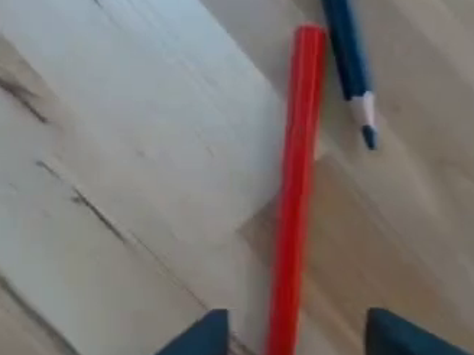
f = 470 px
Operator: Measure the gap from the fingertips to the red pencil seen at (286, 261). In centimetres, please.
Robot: 1.7 cm
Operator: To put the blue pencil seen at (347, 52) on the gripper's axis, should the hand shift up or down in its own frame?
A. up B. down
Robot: A
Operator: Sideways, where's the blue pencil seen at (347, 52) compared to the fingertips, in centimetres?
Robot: 1.1 cm right
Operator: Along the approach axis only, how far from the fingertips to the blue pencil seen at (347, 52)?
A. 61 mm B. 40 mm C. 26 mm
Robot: C
